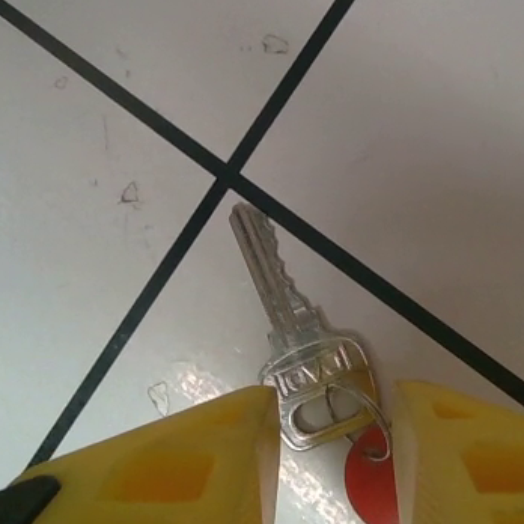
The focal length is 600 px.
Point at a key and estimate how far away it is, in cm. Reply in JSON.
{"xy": [313, 363], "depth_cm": 12.5}
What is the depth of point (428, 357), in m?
0.12
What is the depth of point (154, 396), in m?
0.13
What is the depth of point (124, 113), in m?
0.14
